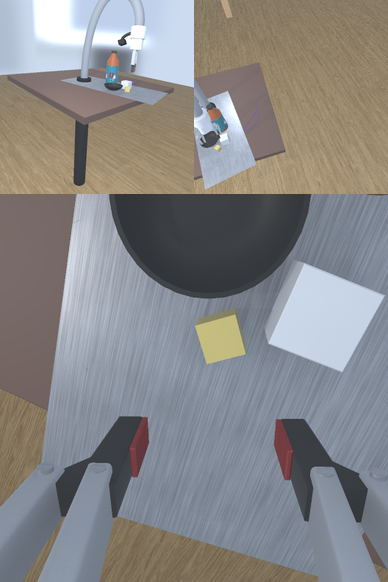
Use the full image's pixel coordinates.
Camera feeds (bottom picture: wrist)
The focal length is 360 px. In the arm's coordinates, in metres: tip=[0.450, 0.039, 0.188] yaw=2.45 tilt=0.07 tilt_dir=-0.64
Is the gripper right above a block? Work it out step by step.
Block: pixel (220, 336)
Spot straight below the gripper: (224, 355)
Error right in the image ≈ -0.001 m
Error up in the image ≈ 0.019 m
Image right, in the arm's axes = (cos(yaw), sin(yaw)) = (cos(2.45), sin(2.45)) = (-0.770, 0.638)
Image up, in the arm's axes = (-sin(yaw), cos(yaw)) = (-0.638, -0.770)
Move = error right × image right + error up × image up = -0.001 × (-0.770, 0.638) + 0.019 × (-0.638, -0.770) = (-0.011, -0.015) m
Goal = tip + move = (0.450, 0.039) + (-0.011, -0.015) = (0.439, 0.024) m
Distance to move = √((-0.011)² + (-0.015)²) = 0.019 m
Lined up (within 0.02 m)? 0.019 < 0.02, so yes
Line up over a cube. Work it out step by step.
Cube: pixel (320, 316)
Spot straight below the gripper: (224, 355)
Error right in the image ≈ 0.049 m
Error up in the image ≈ 0.034 m
Image right, in the arm's axes = (cos(yaw), sin(yaw)) = (cos(2.45), sin(2.45)) = (-0.770, 0.638)
Image up, in the arm's axes = (-sin(yaw), cos(yaw)) = (-0.638, -0.770)
Move = error right × image right + error up × image up = 0.049 × (-0.770, 0.638) + 0.034 × (-0.638, -0.770) = (-0.059, 0.005) m
Goal = tip + move = (0.450, 0.039) + (-0.059, 0.005) = (0.391, 0.044) m
Distance to move = √((-0.059)² + 0.005²) = 0.059 m
Lined up already (within 0.02 m)? 0.059 ≥ 0.02, so no
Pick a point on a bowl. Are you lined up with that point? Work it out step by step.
Bowl: pixel (209, 237)
Spot straight below the gripper: (224, 355)
Error right in the image ≈ -0.010 m
Error up in the image ≈ 0.071 m
Image right, in the arm's axes = (cos(yaw), sin(yaw)) = (cos(2.45), sin(2.45)) = (-0.770, 0.638)
Image up, in the arm's axes = (-sin(yaw), cos(yaw)) = (-0.638, -0.770)
Move = error right × image right + error up × image up = -0.010 × (-0.770, 0.638) + 0.071 × (-0.638, -0.770) = (-0.038, -0.061) m
Goal = tip + move = (0.450, 0.039) + (-0.038, -0.061) = (0.412, -0.022) m
Distance to move = √((-0.038)² + (-0.061)²) = 0.072 m
Lined up (within 0.02 m)? 0.072 ≥ 0.02, so no
